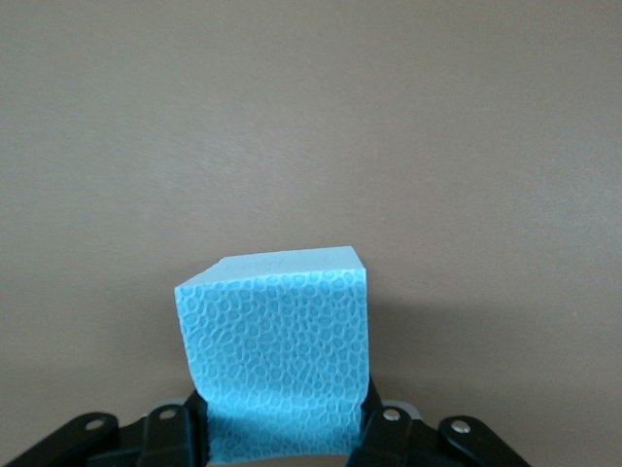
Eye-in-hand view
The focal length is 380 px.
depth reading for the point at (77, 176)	17.9 centimeters
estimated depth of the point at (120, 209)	18.0 centimeters
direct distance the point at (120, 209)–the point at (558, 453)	24.9 centimeters
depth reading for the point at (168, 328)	18.2 centimeters
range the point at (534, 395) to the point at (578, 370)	2.6 centimeters
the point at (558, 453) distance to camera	18.9 centimeters
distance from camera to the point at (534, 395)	18.8 centimeters
